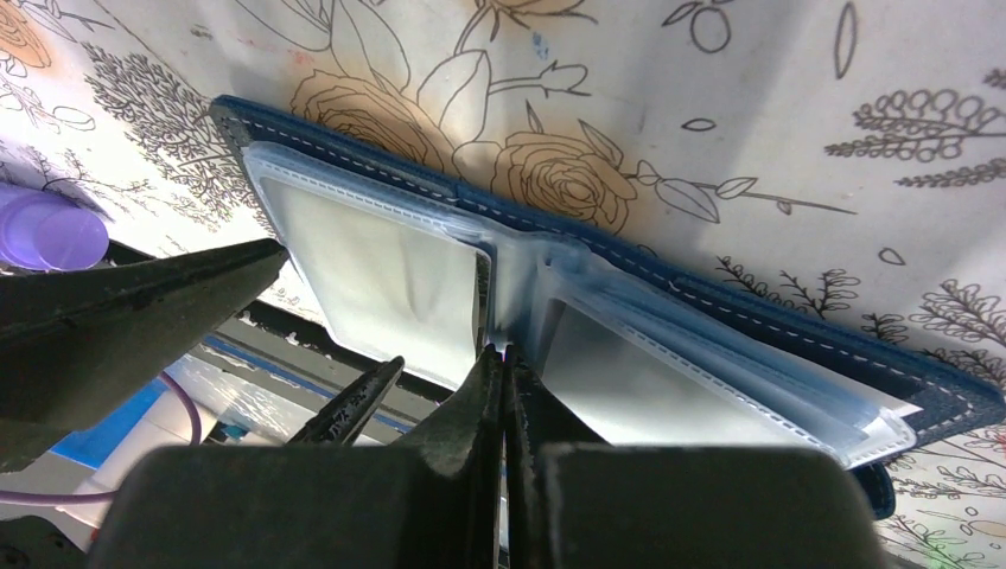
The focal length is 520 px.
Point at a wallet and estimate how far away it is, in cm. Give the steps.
Position in the image: (445, 272)
Edge pixels: (265, 212), (906, 450)
Size in pixels = √((906 − 265)² + (450 − 212)²) = 684 px
Actual size ≈ 15.3 cm
Distance = focal length × actual size / size in pixels = 520 × 15.3 / 684 = 11.6 cm
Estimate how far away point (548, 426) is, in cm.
8.6
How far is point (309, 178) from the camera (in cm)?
11.2
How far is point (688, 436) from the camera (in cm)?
12.1
